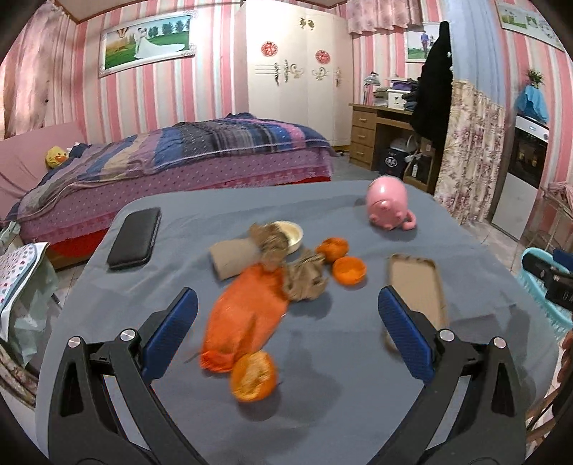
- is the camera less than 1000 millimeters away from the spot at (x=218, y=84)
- no
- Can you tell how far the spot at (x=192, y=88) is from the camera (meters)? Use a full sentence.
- Seen from the camera, the spot at (x=192, y=88) lies at a depth of 2.312 meters.
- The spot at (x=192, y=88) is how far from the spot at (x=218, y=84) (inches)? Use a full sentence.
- The direct distance between the spot at (x=218, y=84) and the spot at (x=192, y=88) works out to 14.2 inches.
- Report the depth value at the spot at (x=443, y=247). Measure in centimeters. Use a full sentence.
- Measured from the camera, the spot at (x=443, y=247) is 30.0 centimeters away.
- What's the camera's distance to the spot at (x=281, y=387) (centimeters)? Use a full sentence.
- The z-distance from the camera to the spot at (x=281, y=387) is 15.0 centimeters.
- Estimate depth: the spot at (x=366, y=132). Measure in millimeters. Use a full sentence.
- The distance from the camera to the spot at (x=366, y=132) is 2183 millimeters.
